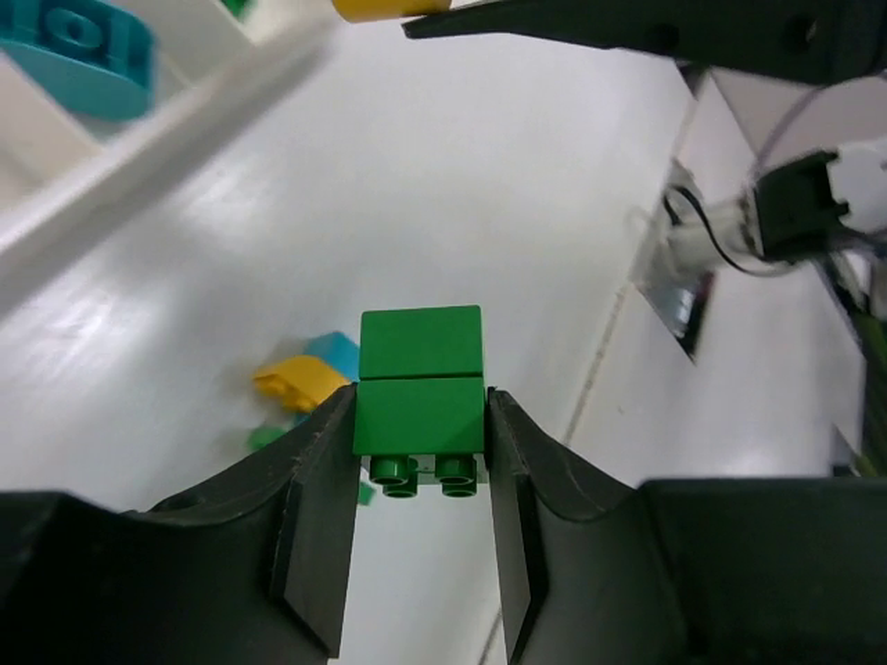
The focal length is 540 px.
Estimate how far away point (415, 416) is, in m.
0.13
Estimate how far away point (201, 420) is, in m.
0.26
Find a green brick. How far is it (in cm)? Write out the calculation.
Pixel: (422, 367)
Edge pixels: (361, 344), (481, 340)
Apparent span = sqrt((481 - 361)^2 + (344 - 340)^2) = 120 px
True span ≈ 3.1 cm
Depth = focal length * true span / apparent span = 540 * 3.1 / 120 = 13.9 cm
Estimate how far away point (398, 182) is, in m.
0.36
